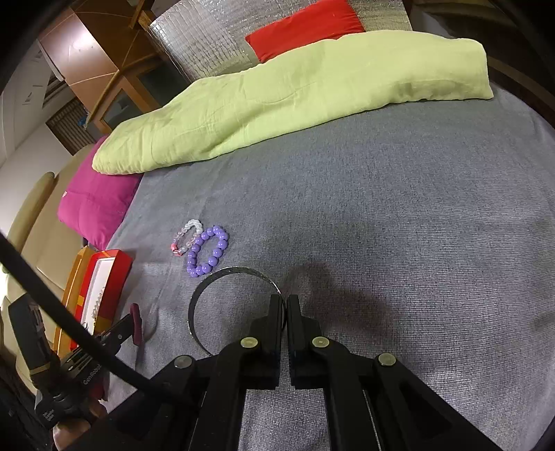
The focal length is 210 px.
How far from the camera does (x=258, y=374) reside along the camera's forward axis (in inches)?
2.68

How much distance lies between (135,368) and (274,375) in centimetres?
21.7

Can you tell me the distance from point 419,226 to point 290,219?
10.6cm

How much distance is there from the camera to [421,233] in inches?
4.90

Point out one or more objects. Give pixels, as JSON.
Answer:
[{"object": "thin silver bangle", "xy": [201, 295]}]

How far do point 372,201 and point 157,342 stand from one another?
24.4 cm

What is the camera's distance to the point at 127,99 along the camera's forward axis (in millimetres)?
586

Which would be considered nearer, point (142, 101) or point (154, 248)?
point (154, 248)

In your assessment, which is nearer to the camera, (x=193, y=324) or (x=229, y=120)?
(x=193, y=324)

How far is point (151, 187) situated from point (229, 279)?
40.6cm

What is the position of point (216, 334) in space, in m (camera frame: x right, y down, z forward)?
(-0.051, 0.072, 0.153)

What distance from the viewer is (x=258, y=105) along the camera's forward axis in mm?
273

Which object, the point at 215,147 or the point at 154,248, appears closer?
the point at 154,248

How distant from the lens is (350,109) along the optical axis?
0.23m

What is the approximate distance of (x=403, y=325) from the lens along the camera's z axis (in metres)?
0.10

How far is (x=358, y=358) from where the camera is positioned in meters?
0.07

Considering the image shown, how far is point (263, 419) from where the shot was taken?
102 millimetres

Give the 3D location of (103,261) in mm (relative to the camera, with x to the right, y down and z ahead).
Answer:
(-417, 40, 372)
